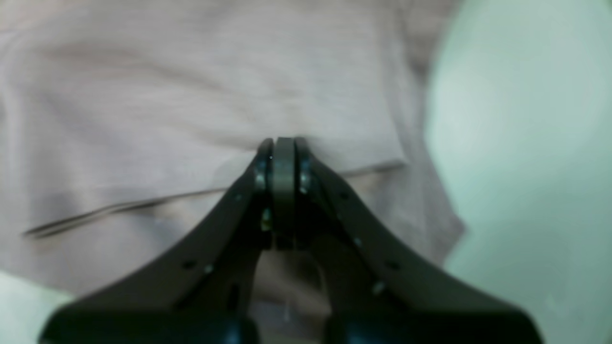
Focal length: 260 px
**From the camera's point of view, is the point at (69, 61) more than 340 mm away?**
no

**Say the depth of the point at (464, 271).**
around 144 mm

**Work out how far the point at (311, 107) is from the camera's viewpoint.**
around 148 mm

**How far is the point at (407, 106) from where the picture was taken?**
around 145 mm

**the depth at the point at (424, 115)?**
around 144 mm

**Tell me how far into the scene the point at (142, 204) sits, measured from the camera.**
around 139 mm

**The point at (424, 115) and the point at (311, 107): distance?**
around 62 mm

